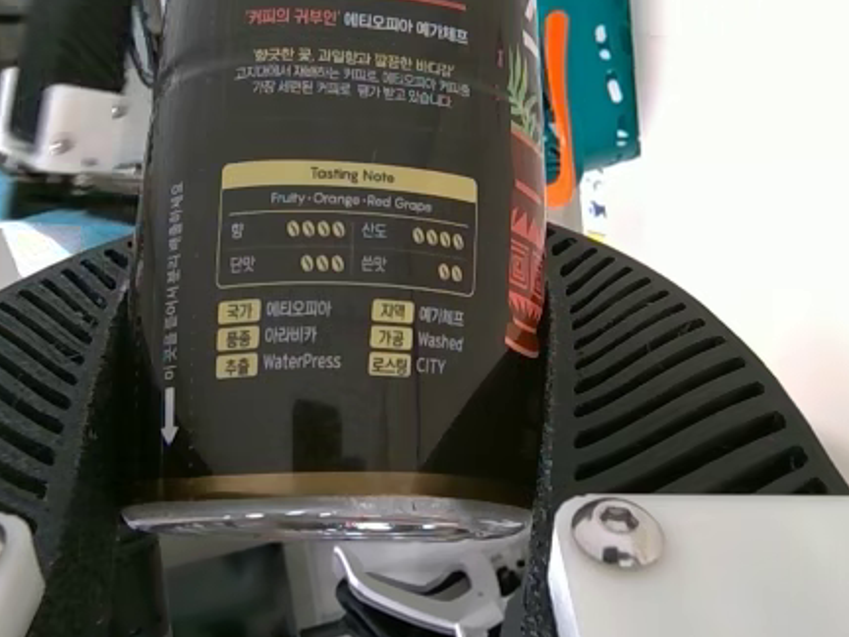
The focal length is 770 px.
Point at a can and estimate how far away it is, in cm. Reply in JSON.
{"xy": [337, 301], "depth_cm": 8.9}
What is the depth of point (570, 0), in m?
0.509
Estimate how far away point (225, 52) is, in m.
0.096
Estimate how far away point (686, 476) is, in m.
0.076
